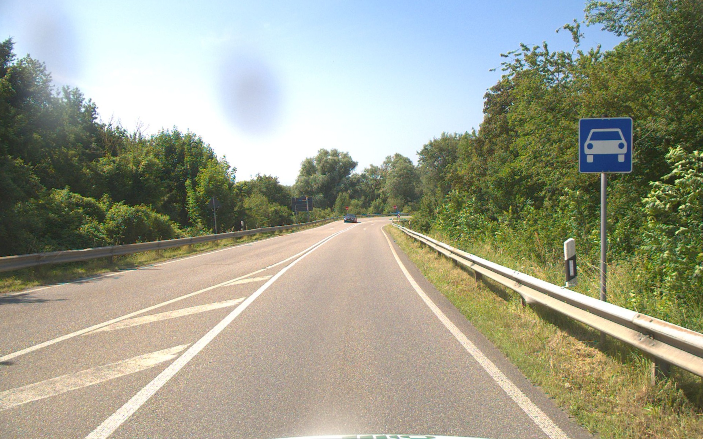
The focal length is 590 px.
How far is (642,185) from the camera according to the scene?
20.0 meters

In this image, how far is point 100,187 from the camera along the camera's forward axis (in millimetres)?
38568

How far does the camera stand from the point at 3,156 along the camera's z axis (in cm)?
2077

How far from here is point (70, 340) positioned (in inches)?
294

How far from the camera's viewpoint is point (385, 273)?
16.6 m

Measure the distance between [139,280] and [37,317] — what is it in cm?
557

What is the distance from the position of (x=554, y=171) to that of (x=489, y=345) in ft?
72.7

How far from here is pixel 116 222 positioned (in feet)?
104

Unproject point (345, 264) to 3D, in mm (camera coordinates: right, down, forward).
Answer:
(-382, 1536, 19625)

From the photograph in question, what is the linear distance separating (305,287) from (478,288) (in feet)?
12.5

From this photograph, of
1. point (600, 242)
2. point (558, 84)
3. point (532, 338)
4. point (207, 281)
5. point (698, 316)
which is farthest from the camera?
point (558, 84)

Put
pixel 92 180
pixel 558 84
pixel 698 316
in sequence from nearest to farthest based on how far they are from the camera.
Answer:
pixel 698 316
pixel 558 84
pixel 92 180

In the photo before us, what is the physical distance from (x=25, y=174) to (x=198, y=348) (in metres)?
18.6

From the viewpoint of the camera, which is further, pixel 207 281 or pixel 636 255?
pixel 207 281

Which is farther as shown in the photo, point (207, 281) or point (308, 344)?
point (207, 281)

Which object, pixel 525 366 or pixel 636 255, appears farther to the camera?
pixel 636 255

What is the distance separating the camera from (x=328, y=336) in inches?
304

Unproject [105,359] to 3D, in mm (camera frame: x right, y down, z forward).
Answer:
(-2719, 1480, 6394)

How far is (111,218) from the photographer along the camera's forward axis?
31806 millimetres

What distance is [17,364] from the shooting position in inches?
240

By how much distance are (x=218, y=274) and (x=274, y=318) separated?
7.67 meters

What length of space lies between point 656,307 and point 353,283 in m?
6.55

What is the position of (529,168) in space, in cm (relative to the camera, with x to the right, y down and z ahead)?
(910, -237, 3130)
